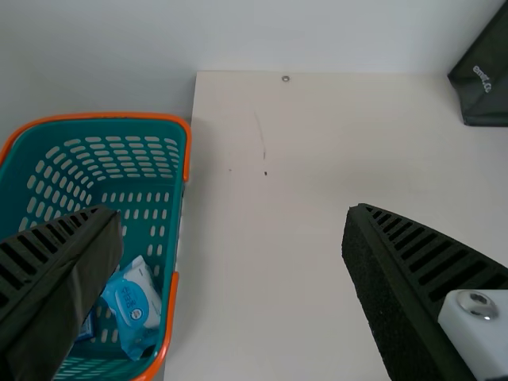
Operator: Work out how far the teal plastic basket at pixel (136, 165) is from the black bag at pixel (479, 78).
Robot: about 25 inches
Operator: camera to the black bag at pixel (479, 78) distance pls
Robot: about 20 inches
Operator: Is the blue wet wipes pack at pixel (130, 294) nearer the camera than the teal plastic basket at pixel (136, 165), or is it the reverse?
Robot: the blue wet wipes pack
